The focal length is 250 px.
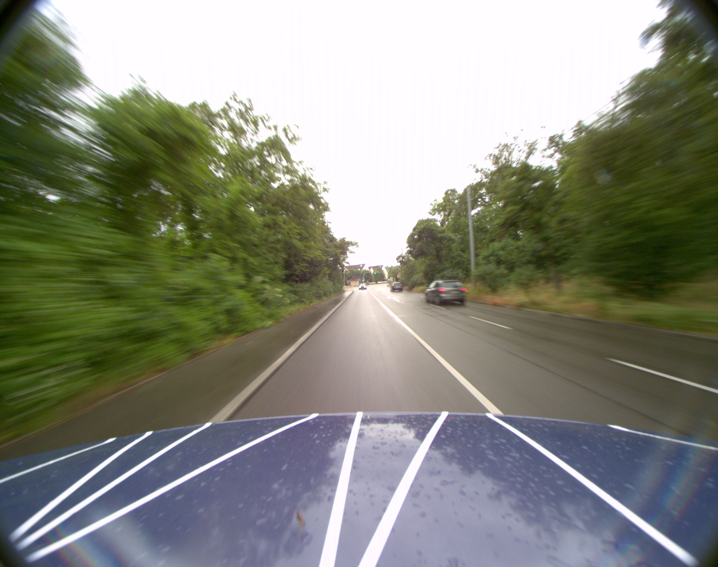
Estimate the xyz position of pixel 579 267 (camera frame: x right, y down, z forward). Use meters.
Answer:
(8.10, -0.69, 9.30)

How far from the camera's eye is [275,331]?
352 inches

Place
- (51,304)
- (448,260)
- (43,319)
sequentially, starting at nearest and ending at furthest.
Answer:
(43,319), (51,304), (448,260)

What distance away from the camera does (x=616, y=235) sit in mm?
7369

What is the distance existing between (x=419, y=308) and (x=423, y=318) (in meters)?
4.15

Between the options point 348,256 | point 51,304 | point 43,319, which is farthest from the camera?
point 348,256

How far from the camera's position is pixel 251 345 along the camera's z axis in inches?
277

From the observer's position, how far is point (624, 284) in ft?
25.8

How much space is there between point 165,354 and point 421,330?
22.4 feet

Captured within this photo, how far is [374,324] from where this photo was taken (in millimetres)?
10041

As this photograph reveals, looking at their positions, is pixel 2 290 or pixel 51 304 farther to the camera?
pixel 51 304

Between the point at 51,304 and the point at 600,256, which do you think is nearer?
the point at 51,304

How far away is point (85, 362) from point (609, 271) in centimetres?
1258

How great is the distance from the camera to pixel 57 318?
2.92m

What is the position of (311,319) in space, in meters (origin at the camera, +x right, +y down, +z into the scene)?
(-2.25, 1.50, 11.52)

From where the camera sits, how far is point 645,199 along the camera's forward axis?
22.2 feet

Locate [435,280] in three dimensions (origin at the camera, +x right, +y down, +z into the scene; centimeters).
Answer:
(750, -57, 2525)

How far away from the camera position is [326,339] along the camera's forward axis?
7712 mm

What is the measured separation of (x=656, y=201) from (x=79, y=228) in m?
12.6

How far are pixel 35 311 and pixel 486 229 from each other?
1489 inches

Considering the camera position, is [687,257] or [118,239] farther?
[687,257]

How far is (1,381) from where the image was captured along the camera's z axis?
255 centimetres

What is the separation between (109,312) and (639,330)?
12.2m
